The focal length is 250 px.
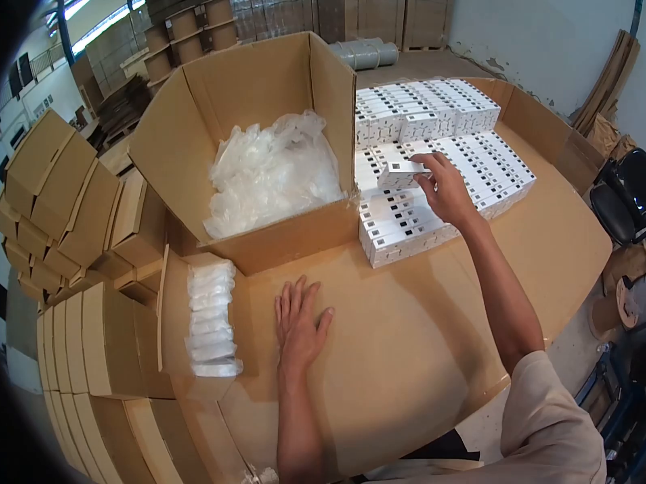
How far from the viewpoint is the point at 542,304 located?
1.276ft

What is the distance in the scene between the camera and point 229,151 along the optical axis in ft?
1.542

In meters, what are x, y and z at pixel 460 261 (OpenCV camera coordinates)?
(0.300, 0.047, 0.487)

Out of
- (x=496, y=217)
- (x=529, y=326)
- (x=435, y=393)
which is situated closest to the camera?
(x=529, y=326)

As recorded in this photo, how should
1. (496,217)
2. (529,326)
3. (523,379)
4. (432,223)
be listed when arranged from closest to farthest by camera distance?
(523,379) → (529,326) → (432,223) → (496,217)

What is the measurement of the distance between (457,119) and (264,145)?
1.656 ft

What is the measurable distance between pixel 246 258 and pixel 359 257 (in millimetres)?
230

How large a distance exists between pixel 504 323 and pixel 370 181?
0.383 metres

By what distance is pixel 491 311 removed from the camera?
31.0 cm

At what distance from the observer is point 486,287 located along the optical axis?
319 millimetres

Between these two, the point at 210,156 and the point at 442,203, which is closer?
the point at 442,203

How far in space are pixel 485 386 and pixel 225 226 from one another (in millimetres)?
590

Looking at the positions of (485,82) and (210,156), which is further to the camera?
(485,82)

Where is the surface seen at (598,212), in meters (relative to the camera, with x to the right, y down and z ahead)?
(1.688, -0.147, 0.796)

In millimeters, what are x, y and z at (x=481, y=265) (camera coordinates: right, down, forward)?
(239, 39, 322)

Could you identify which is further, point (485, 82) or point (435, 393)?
point (485, 82)

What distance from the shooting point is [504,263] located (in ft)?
0.973

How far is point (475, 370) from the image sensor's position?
0.365m

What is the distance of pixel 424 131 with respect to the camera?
54.3cm

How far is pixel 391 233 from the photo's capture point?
1.464 ft

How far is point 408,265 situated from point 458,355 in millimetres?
216

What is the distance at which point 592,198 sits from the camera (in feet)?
2.815

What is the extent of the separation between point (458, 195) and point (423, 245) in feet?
0.572
